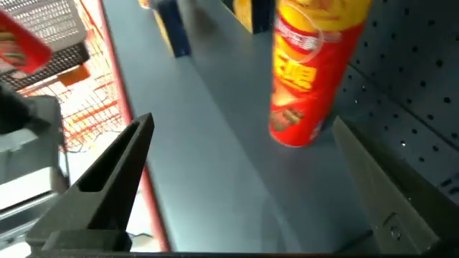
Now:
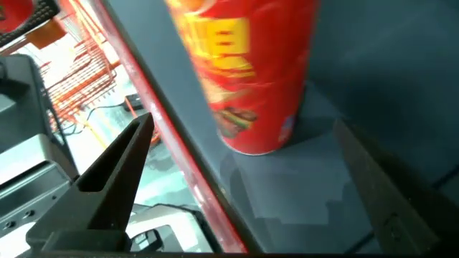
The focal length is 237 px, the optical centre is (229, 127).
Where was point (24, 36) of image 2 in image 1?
[56, 76]
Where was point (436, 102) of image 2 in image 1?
[341, 198]
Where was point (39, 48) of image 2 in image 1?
[66, 86]
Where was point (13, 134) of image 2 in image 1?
[28, 164]
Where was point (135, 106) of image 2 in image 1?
hidden
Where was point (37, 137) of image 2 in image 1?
[47, 169]
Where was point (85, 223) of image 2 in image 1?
on the gripper
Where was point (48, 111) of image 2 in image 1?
[59, 145]
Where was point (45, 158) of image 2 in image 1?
[50, 188]
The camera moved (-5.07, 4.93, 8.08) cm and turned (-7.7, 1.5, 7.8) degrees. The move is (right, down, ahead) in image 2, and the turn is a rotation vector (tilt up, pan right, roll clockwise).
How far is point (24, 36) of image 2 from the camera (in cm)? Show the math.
In image 1: (56, 76)
Lens distortion: small
Corrected for the turn = (56, 76) rotated by (7.7, -1.5, -7.8) degrees = (33, 66)
Shift in y = 66 - 36 = 30 px
Pixels from centre = 66 - 127 = -61 px
Depth = (focal length * move down - pixels from centre * move ahead) / shift = (237 * 4.93 - (-61) * 8.08) / 30 = (1168.41 - (-492.88)) / 30 = 1661.29 / 30 = 55.4 cm
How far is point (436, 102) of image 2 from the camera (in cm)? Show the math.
In image 1: (341, 198)
Lens distortion: small
Corrected for the turn = (341, 198) rotated by (7.7, -1.5, -7.8) degrees = (337, 149)
Shift in x = 337 - 436 = -99 px
Pixels from centre = 337 - 229 = 108 px
Depth = (focal length * move right - pixels from centre * move ahead) / shift = (237 * (-5.07) - 108 * 8.08) / (-99) = (-1201.59 - 872.64) / (-99) = -2074.23 / (-99) = 21.0 cm
